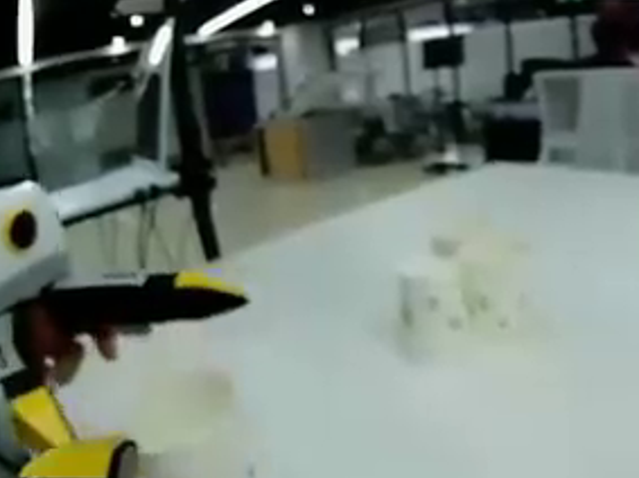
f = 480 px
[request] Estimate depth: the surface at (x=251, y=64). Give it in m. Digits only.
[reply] 5.745
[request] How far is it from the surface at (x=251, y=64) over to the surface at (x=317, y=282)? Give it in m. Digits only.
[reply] 5.658
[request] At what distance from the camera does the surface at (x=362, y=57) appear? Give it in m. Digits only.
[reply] 5.619
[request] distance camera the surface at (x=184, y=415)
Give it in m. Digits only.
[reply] 0.225
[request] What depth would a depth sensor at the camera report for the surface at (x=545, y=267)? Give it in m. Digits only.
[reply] 0.548
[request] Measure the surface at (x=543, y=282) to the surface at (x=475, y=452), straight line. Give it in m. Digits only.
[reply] 0.286
